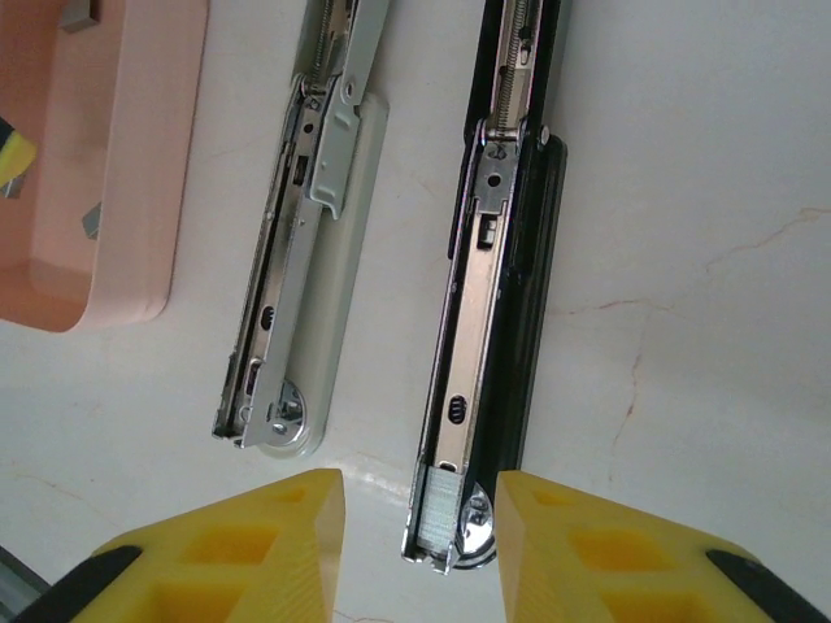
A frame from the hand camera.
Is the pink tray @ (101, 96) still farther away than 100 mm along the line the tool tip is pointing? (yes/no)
Yes.
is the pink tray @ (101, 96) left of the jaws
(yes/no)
Yes.
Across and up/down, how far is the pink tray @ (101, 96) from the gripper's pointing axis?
170 mm left; 54 mm up.
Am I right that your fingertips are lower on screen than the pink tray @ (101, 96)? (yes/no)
Yes.
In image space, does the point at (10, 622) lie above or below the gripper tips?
Below.
